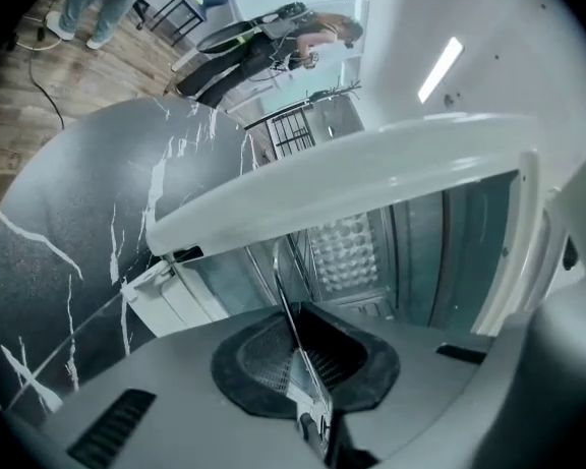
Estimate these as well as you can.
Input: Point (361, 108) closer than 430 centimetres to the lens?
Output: Yes.
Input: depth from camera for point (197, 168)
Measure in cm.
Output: 15.6
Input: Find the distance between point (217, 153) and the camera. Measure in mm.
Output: 198
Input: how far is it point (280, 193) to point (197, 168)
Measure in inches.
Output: 6.4
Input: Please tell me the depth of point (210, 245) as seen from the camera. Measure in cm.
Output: 7.0
